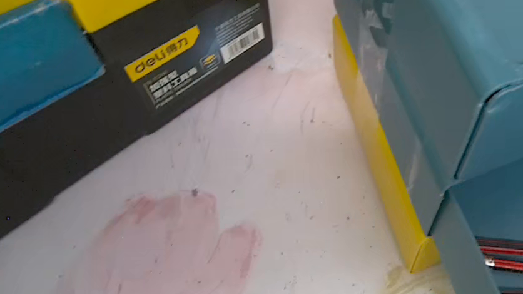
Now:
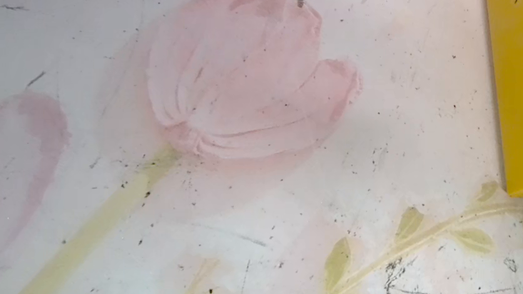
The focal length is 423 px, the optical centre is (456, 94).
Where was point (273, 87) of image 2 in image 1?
[185, 272]
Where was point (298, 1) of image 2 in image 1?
[192, 192]
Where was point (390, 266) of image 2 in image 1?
out of view
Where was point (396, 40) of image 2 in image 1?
[284, 186]
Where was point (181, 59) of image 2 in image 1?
[102, 283]
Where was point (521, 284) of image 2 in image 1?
out of view
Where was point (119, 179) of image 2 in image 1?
out of view
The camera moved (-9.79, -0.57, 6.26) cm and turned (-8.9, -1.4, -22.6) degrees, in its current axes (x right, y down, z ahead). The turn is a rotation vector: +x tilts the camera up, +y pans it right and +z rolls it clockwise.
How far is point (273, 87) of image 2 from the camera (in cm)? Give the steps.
Match in image 1: (185, 272)
Lens distortion: small, but non-square pixels can throw off triangulation
Depth ≈ 24.8 cm
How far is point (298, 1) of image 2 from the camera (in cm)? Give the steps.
Match in image 1: (192, 192)
Lens distortion: small, but non-square pixels can throw off triangulation
Depth ≈ 27.3 cm
